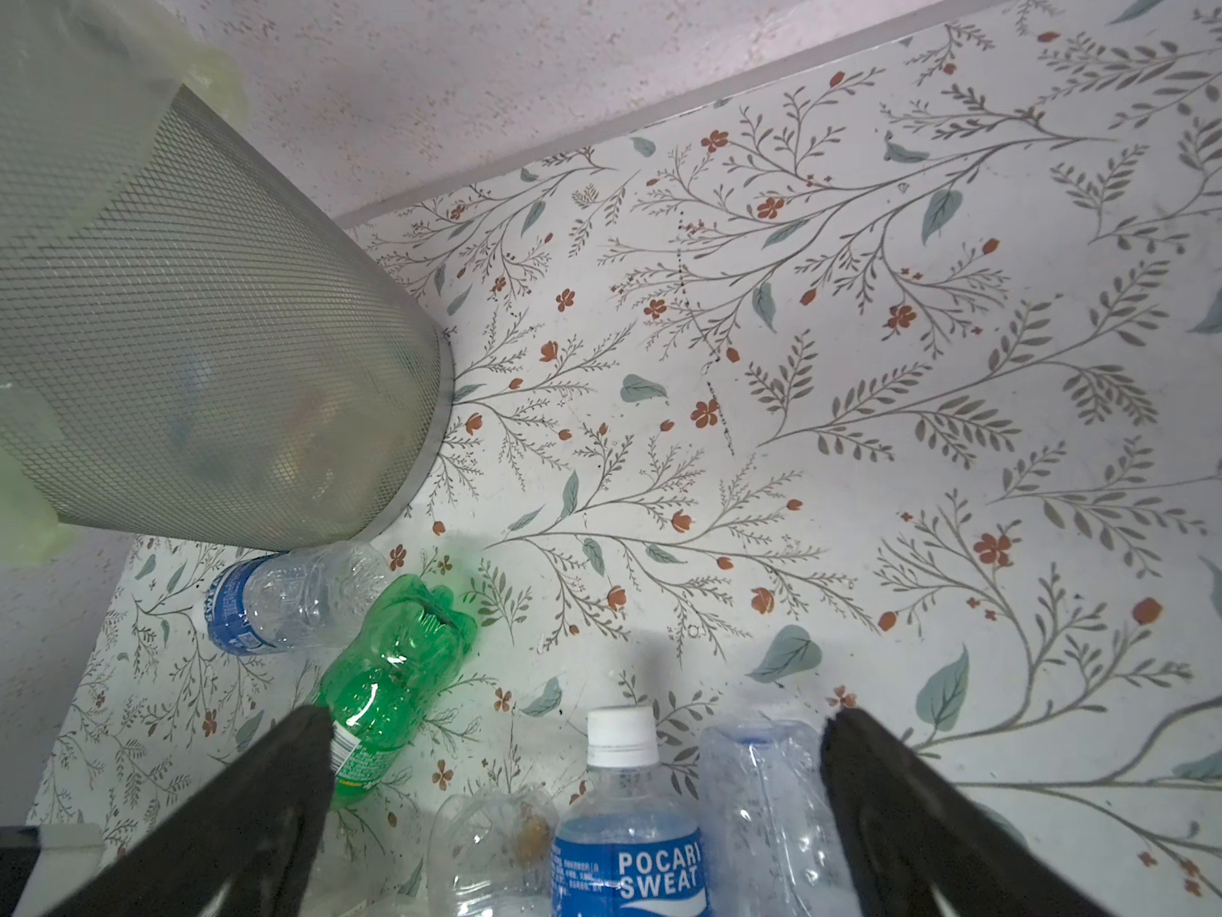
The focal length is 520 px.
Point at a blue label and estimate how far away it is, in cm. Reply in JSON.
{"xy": [610, 880], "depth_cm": 19.0}
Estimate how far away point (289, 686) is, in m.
0.38
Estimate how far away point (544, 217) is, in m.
0.42
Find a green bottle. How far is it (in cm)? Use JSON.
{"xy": [395, 669], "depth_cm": 29.0}
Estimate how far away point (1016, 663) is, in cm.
20.5
